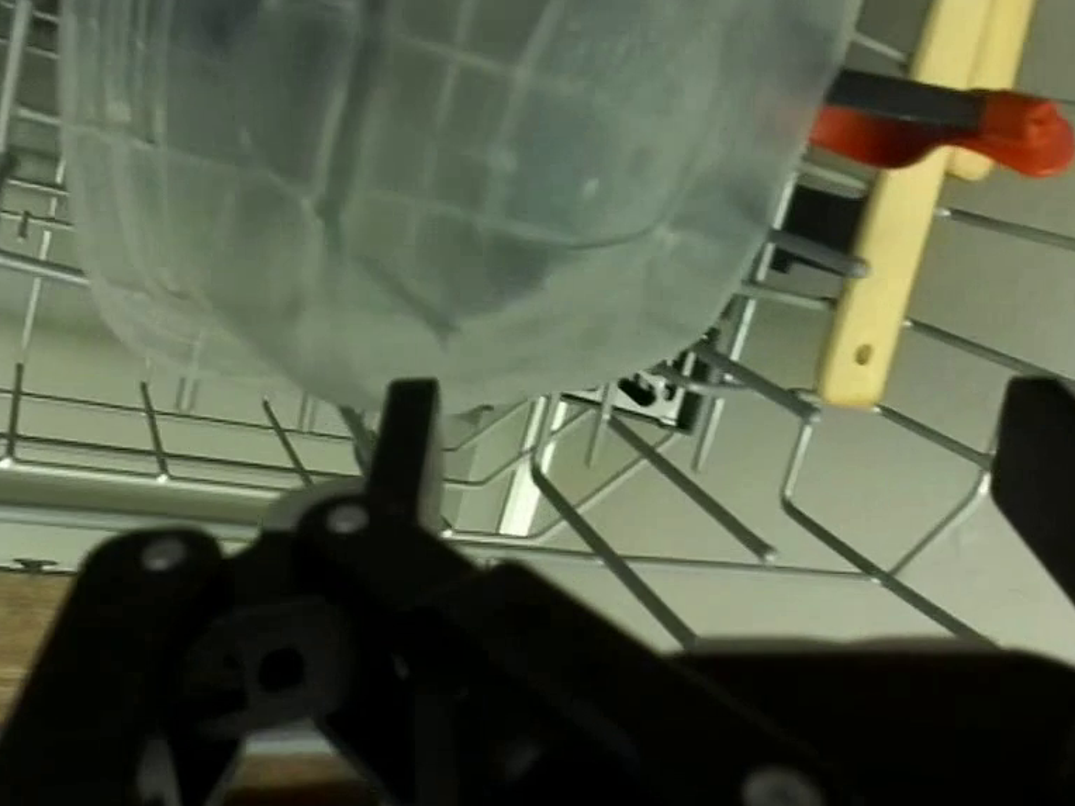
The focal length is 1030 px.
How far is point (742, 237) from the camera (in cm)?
24.4
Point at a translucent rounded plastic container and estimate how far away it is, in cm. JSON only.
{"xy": [472, 127], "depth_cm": 19.4}
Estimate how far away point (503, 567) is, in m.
0.10
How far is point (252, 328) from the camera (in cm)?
21.4
